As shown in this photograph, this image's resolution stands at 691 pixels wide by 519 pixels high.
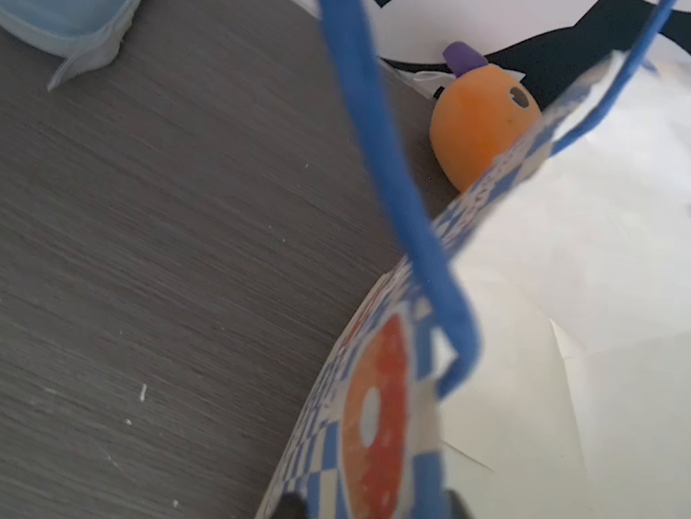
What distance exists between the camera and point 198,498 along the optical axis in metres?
0.290

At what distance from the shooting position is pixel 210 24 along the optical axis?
42.0 cm

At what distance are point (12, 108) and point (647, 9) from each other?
1.689 ft

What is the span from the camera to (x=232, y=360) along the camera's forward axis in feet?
1.074

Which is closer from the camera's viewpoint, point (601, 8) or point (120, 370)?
point (120, 370)

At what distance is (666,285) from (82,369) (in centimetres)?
33.8

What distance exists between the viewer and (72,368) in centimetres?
28.8

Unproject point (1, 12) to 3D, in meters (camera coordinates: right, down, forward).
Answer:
(-0.233, -0.157, 0.318)

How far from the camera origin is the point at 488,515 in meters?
0.276

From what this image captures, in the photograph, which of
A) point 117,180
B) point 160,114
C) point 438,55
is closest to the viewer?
point 117,180

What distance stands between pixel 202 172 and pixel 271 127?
0.078 metres

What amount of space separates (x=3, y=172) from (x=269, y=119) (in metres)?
0.200

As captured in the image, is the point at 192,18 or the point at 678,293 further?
the point at 192,18

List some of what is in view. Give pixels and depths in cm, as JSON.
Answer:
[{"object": "orange plush toy", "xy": [483, 131], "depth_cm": 39.2}]

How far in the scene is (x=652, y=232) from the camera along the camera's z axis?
0.691 feet

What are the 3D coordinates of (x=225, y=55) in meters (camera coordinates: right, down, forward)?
(-0.107, -0.172, 0.416)

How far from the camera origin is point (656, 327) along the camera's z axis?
24.6cm

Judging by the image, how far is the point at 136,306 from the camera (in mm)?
315
